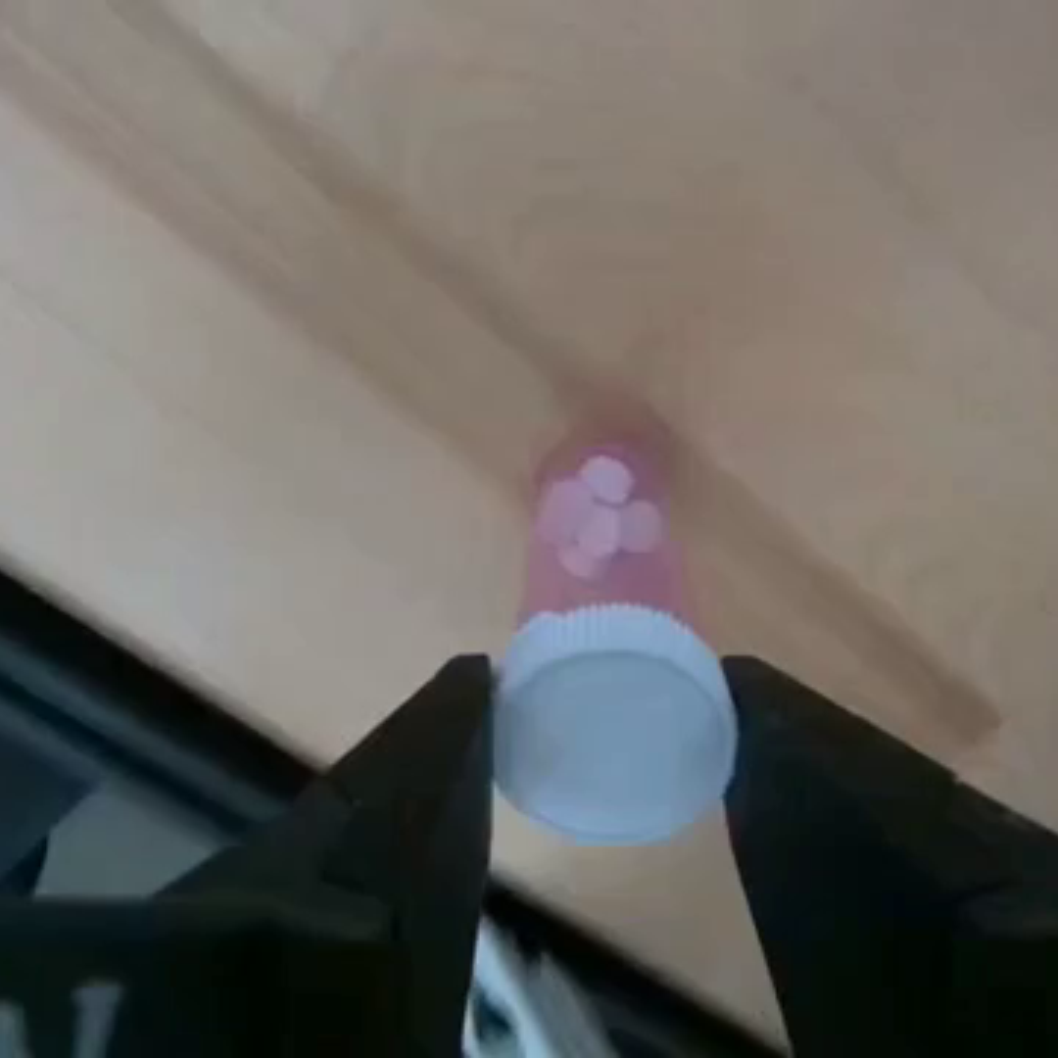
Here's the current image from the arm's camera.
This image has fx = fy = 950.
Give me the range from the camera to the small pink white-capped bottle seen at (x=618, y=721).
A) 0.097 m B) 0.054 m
A
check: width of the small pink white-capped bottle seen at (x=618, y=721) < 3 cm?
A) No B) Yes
B
